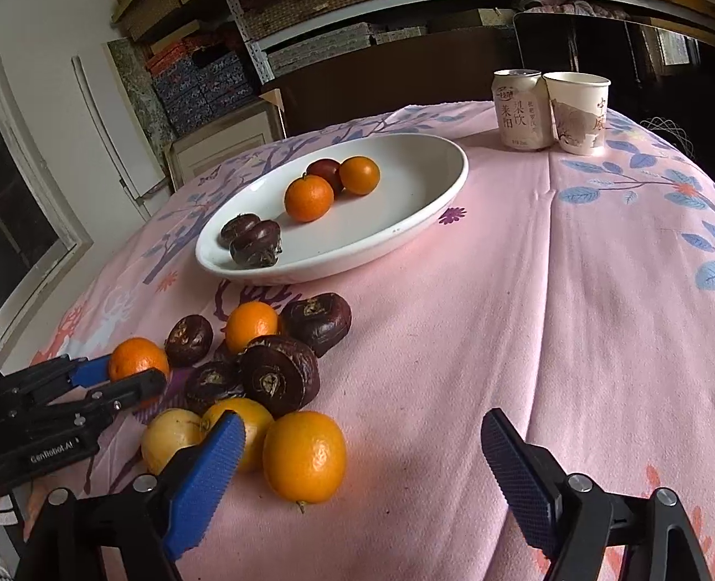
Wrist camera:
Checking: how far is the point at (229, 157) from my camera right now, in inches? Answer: Its depth is about 50.0 inches.
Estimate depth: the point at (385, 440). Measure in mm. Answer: Around 143 millimeters.
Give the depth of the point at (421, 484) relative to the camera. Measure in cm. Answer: 12.1 centimeters, roughly.
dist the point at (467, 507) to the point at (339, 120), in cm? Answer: I get 125.8 centimeters.
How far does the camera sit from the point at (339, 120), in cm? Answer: It's roughly 114.1 centimeters from the lens.
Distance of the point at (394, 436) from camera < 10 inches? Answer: Yep
